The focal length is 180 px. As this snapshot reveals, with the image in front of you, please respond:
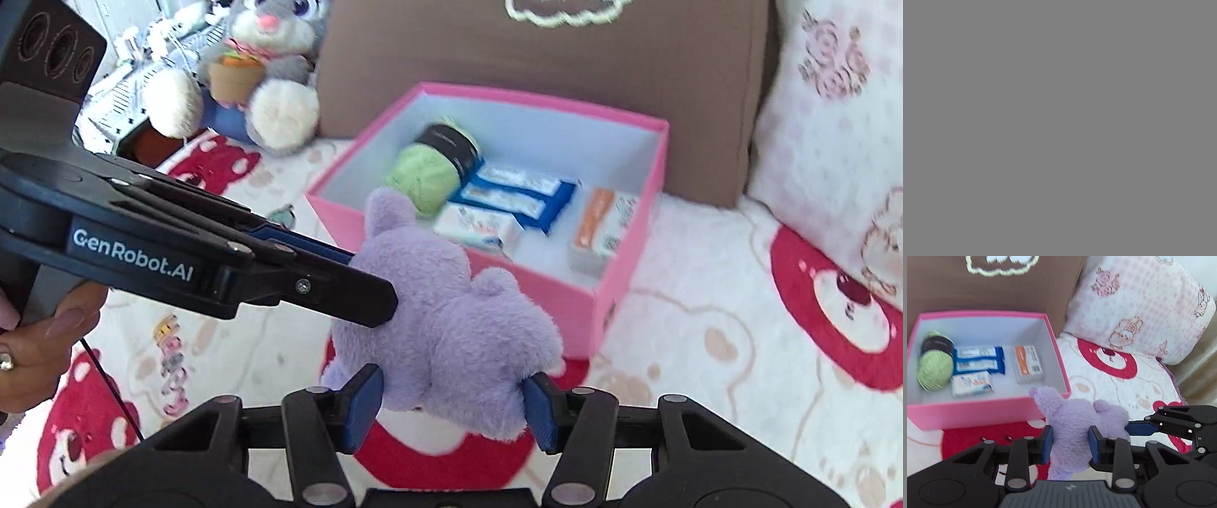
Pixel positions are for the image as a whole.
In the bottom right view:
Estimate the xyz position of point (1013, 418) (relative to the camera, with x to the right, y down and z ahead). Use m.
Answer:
(-0.091, 0.068, 0.329)

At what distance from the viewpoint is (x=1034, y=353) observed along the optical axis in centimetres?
42.4

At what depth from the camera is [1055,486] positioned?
2.35 inches

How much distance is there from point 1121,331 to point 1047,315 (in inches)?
9.92

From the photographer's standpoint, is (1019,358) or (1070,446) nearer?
(1070,446)

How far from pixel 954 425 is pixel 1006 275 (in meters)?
0.307

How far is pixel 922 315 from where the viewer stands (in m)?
0.269

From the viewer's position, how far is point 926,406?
204mm

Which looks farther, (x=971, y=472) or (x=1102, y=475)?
(x=1102, y=475)

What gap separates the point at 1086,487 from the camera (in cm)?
5.9

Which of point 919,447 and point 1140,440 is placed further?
point 1140,440

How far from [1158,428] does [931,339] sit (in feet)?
1.359

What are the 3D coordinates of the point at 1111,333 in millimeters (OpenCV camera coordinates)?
(155, -152, 546)

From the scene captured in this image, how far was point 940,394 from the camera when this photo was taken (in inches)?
12.43

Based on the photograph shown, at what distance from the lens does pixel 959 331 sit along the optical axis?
0.344 m

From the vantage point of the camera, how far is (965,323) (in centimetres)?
33.5

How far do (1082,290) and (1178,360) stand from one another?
56.2 centimetres
